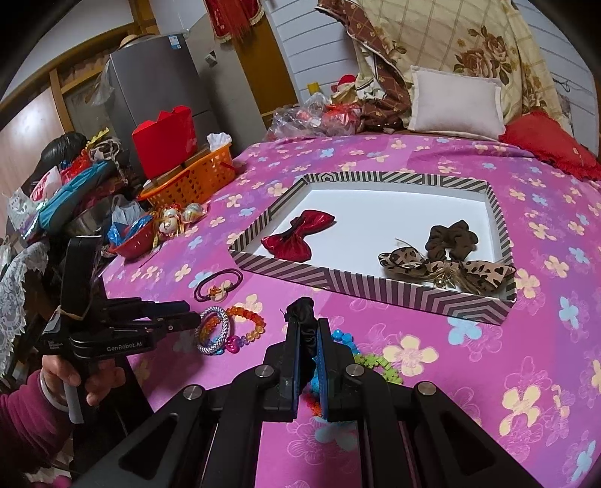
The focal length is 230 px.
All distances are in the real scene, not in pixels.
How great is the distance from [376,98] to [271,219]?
79.5cm

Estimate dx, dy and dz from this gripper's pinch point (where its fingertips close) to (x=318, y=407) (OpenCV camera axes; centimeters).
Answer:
(1.1, 7.5, 3.0)

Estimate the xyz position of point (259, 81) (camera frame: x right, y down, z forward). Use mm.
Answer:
(-281, -1207, 1133)

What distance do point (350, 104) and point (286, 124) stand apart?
31.7 cm

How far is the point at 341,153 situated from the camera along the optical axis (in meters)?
0.585

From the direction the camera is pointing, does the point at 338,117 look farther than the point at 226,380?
Yes

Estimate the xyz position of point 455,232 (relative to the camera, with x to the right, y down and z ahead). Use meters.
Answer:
(0.158, -0.036, 0.200)

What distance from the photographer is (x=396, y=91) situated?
708mm

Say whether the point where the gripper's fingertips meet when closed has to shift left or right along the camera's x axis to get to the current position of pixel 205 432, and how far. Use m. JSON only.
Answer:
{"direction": "left", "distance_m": 0.030}

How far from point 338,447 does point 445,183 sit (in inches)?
14.34

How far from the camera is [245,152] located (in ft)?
2.698

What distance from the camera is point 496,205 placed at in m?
0.211

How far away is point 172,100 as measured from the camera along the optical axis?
38.73 inches

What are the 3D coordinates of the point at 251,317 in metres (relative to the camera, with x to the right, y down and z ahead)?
(-0.058, 0.056, 0.253)

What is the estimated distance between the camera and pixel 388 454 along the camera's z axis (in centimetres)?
3.8

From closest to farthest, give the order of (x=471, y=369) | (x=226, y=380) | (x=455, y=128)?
(x=471, y=369), (x=226, y=380), (x=455, y=128)

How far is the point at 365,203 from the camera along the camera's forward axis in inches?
13.77

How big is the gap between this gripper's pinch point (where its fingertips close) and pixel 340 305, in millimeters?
108

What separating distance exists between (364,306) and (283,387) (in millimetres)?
165

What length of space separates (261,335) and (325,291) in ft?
0.270

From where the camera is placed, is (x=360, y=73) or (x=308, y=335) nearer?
(x=308, y=335)

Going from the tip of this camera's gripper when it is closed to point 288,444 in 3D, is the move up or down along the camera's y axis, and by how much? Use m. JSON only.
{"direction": "down", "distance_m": 0.102}

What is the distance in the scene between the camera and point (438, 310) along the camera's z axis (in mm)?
180

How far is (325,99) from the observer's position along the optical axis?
892 millimetres

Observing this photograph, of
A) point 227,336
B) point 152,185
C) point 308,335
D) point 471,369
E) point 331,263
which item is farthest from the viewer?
point 152,185

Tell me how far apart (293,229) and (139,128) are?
544 millimetres
